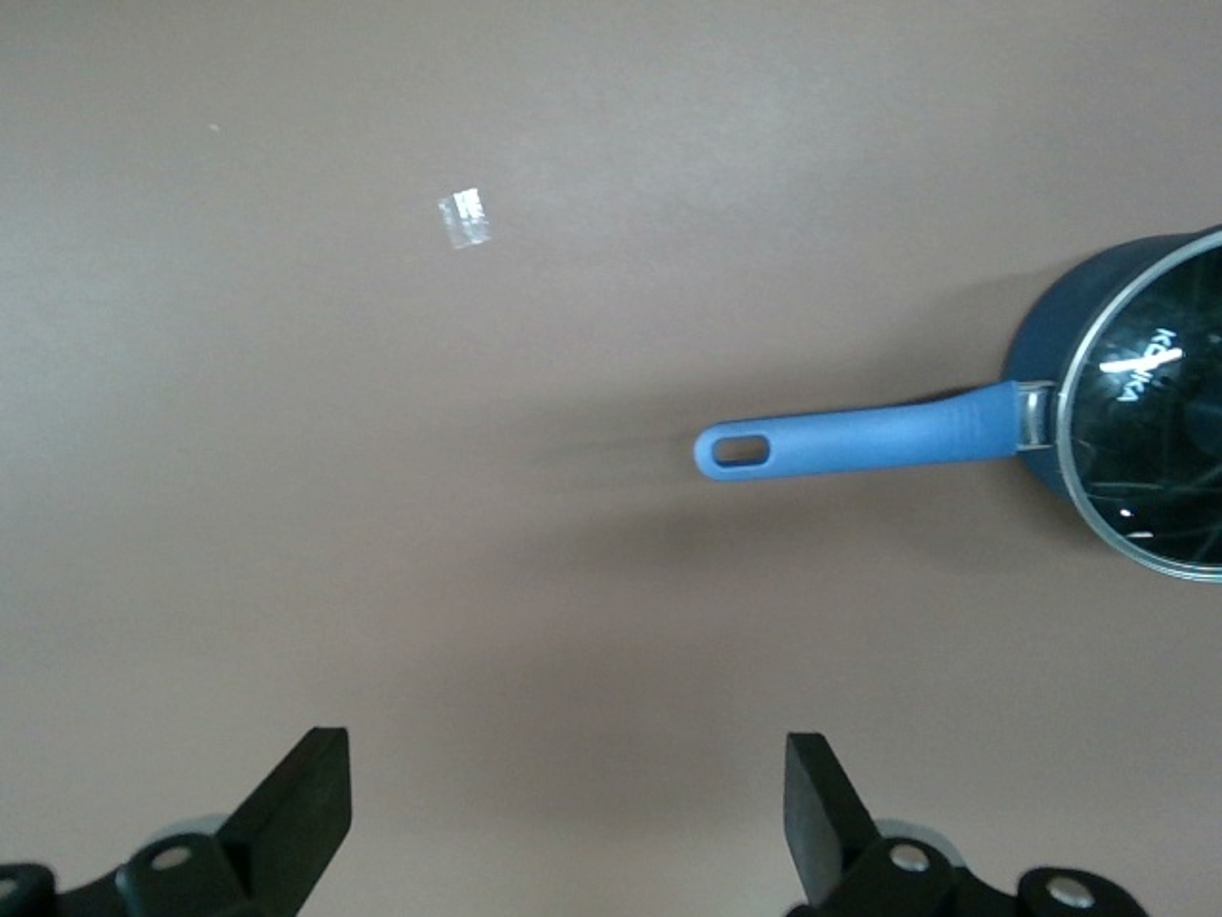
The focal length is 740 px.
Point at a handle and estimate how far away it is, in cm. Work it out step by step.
Position in the image: (860, 436)
Opposite edges: (698, 464), (1050, 412)
Size in the image = √((1050 - 698)² + (464 - 412)²) = 356 px
Actual size ≈ 17.6 cm
Distance = focal length · actual size / size in the image = 740 · 17.6 / 356 = 36.6 cm
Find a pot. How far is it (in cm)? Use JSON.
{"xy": [1137, 430], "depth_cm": 36.7}
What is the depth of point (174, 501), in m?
0.505
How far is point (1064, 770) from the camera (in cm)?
48.9
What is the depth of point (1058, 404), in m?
0.352
